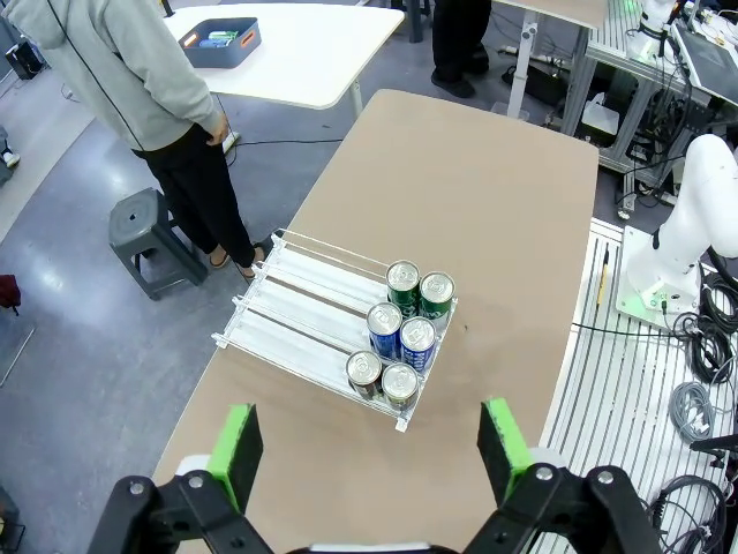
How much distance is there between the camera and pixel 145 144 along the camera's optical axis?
3.396 feet

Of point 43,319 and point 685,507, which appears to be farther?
point 43,319

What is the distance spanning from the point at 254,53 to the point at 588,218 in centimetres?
113.9

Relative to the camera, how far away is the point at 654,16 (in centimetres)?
109.5

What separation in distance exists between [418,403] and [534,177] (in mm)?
556

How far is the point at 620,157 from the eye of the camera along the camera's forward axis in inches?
70.15

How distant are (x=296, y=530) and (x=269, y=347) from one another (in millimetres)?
325

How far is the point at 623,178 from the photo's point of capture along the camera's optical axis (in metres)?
1.942

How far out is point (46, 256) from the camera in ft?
6.787

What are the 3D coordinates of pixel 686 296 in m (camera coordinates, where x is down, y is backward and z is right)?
(0.037, -0.767, 0.733)

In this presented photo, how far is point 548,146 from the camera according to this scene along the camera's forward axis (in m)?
0.905

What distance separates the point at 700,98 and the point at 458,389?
5.257 ft

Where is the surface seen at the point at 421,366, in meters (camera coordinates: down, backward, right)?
(0.134, -0.636, 0.078)

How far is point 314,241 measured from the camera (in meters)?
0.824

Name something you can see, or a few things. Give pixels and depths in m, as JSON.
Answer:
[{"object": "blue bin", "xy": [218, 35], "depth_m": 1.240}]

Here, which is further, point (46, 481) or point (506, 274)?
point (46, 481)

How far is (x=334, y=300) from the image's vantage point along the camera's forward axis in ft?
2.489

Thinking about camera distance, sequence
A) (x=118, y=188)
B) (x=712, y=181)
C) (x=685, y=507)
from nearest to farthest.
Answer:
(x=712, y=181) → (x=685, y=507) → (x=118, y=188)
